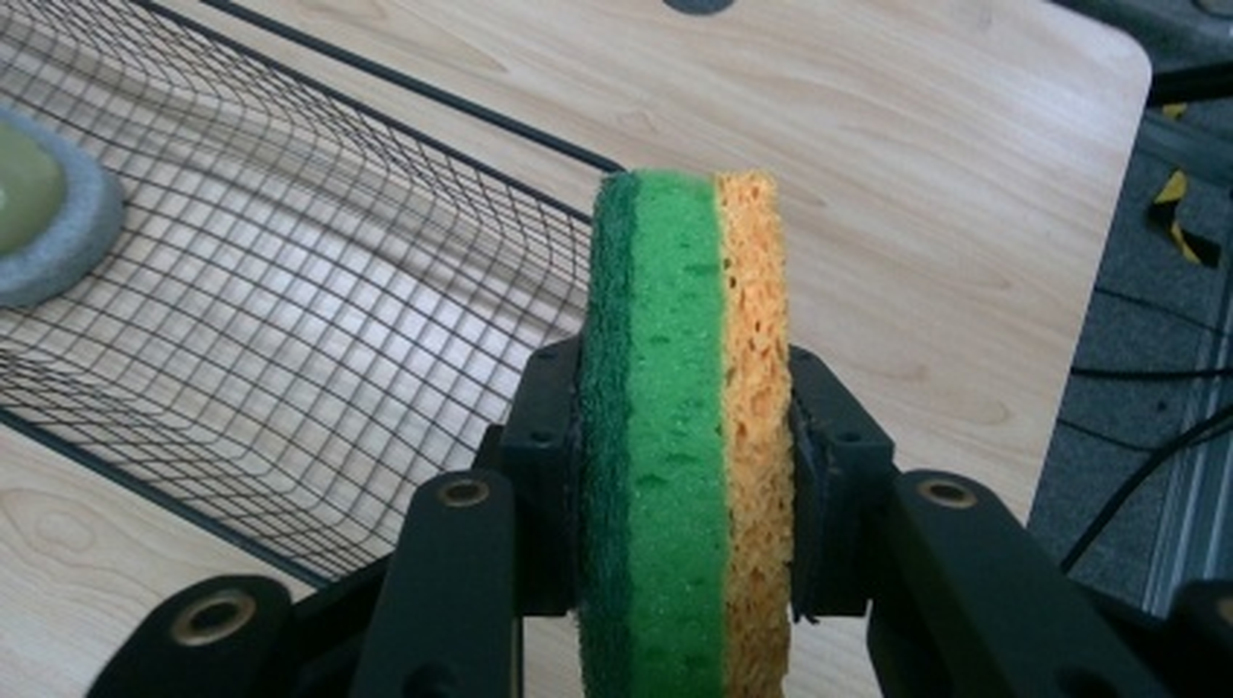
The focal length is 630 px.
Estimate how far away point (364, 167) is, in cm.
30.2
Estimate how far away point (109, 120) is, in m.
0.302
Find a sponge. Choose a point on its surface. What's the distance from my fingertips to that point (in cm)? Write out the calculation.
Where the fingertips would meet: pixel (665, 385), depth: about 11.2 cm
Sponge: pixel (687, 472), depth: about 7.5 cm
Ahead = object depth - fingertip depth = 7.5 - 11.2 = -3.7 cm
Right of the fingertips: about 0.0 cm
Down from the fingertips: about 0.8 cm
Straight-line distance = sqrt(ahead^2 + right^2 + down^2) = sqrt((-3.7)^2 + 0.0^2 + 0.8^2) = 3.8 cm
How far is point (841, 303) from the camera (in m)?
0.298
